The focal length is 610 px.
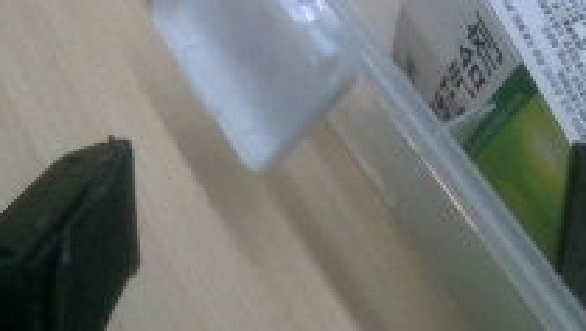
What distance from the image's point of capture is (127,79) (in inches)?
9.80

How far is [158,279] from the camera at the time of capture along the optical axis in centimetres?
22.9

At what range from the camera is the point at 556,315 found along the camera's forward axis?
0.381 ft

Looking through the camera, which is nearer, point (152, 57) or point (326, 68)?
point (326, 68)

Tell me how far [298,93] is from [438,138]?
0.041 metres

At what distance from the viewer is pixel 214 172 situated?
239mm

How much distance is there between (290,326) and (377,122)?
0.281ft

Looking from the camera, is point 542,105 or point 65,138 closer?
point 542,105

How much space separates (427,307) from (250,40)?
0.119m

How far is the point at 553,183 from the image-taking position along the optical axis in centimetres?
15.4

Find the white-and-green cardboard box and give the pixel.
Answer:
(522,51)

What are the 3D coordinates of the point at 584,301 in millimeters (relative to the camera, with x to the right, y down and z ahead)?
(45, 21, 95)

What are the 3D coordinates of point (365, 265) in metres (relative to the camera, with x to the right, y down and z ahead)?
(0.027, 0.037, 0.229)

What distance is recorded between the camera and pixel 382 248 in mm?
231

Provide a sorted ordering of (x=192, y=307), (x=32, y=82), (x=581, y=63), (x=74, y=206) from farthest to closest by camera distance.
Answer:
(x=32, y=82)
(x=192, y=307)
(x=581, y=63)
(x=74, y=206)

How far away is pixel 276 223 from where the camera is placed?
0.234 m

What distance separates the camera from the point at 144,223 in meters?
0.234

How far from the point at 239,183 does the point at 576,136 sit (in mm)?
130
